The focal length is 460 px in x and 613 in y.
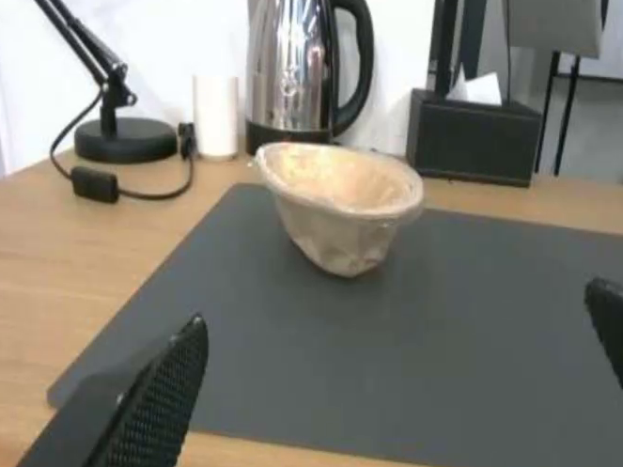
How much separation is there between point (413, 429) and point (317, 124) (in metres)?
0.53

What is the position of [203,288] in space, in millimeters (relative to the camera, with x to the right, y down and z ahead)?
(-86, 35, 379)

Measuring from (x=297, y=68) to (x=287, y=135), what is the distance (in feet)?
0.25

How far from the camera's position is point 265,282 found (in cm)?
39.6

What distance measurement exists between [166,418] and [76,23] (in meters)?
0.69

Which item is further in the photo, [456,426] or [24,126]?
[24,126]

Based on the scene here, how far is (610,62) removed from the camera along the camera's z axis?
243.4 centimetres

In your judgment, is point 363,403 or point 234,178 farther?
point 234,178

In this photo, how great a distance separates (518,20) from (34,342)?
2.02 meters

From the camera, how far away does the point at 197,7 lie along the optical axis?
2.776 ft

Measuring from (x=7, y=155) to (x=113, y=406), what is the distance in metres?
1.04

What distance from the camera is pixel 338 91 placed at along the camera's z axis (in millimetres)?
772

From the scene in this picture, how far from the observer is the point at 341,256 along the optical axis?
1.289 feet

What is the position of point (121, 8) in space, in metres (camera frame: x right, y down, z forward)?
(-0.333, -0.297, 0.866)

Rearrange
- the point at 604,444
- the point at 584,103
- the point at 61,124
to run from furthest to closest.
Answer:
the point at 584,103 > the point at 61,124 > the point at 604,444

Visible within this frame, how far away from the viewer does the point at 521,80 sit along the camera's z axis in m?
2.73

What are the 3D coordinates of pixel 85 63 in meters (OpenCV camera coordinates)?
(-0.314, -0.178, 0.687)

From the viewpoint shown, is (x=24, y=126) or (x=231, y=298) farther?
(x=24, y=126)

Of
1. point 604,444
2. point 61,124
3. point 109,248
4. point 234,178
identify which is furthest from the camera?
point 61,124

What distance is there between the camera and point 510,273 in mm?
448

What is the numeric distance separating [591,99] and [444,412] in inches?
114.10

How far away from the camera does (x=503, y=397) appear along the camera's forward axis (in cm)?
28.4

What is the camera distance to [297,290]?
0.39 m
